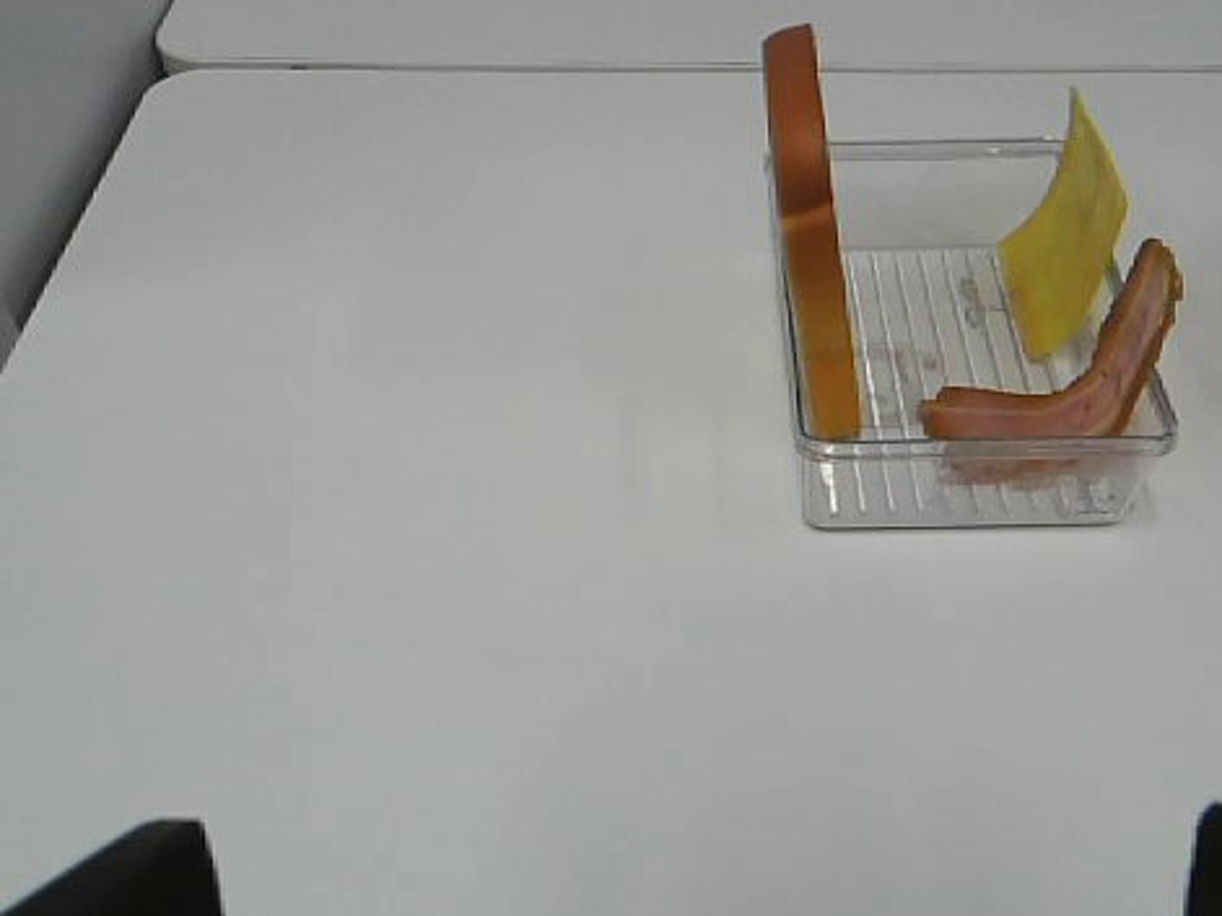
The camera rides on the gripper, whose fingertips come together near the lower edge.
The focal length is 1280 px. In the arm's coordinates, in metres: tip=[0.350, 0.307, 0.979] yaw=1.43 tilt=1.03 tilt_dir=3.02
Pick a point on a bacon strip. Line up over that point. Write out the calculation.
Bacon strip: pixel (1096, 408)
Going straight down, the gripper lands: below the image
Error right in the image ≈ 0.155 m
Error up in the image ≈ 0.306 m
Image right, in the arm's axes = (cos(yaw), sin(yaw)) = (cos(1.43), sin(1.43)) = (0.140, 0.990)
Image up, in the arm's axes = (-sin(yaw), cos(yaw)) = (-0.990, 0.140)
Move = error right × image right + error up × image up = 0.155 × (0.140, 0.990) + 0.306 × (-0.990, 0.140) = (-0.281, 0.196) m
Target = tip + move = (0.350, 0.307) + (-0.281, 0.196) = (0.069, 0.503) m
Length of the move = √((-0.281)² + 0.196²) = 0.343 m
Already lined up (within 0.02 m)? 0.343 ≥ 0.02, so no
